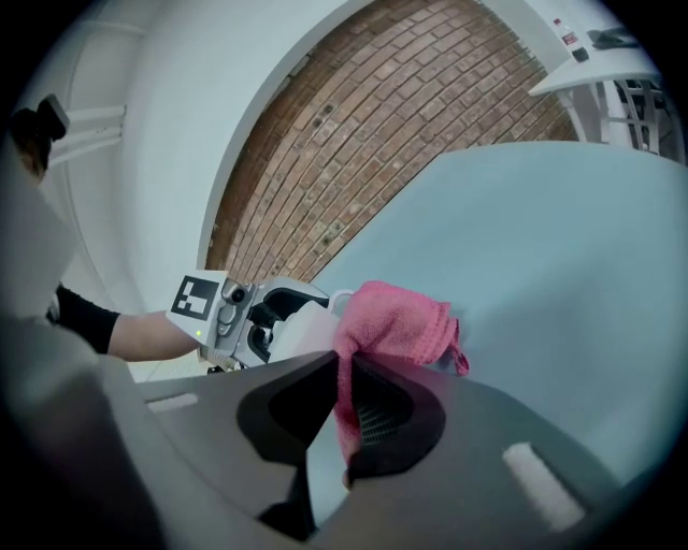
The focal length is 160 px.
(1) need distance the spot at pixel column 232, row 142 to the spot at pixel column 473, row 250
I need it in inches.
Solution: 32.7 in
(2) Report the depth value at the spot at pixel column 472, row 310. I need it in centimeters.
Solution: 11.1 cm
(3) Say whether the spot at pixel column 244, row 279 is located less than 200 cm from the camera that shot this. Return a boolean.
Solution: True
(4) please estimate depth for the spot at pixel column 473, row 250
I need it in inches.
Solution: 5.7 in
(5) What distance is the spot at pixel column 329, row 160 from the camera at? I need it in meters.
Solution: 0.570 m
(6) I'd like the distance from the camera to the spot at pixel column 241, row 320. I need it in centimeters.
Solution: 17.2 cm
